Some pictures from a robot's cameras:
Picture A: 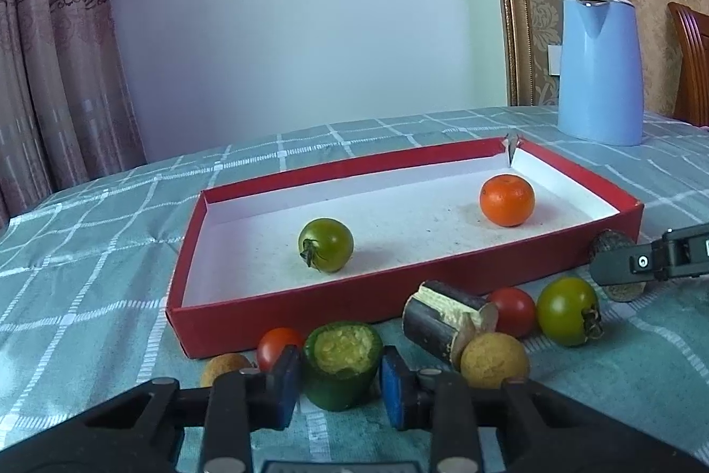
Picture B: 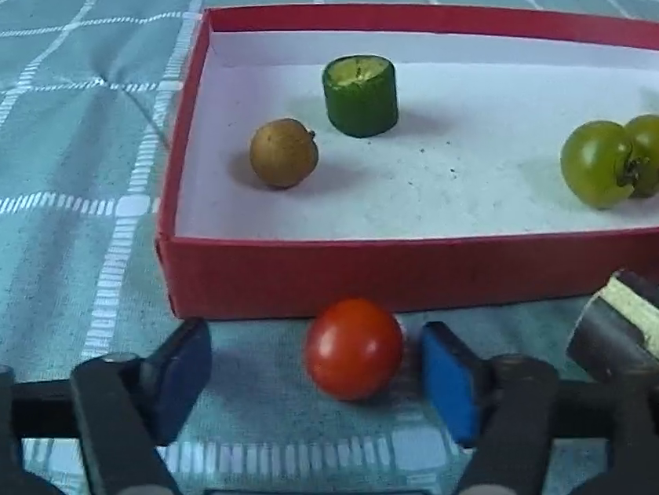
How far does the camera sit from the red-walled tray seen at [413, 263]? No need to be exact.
It's about 163mm away.

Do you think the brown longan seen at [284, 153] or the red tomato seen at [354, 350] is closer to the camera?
The red tomato, by the look of it.

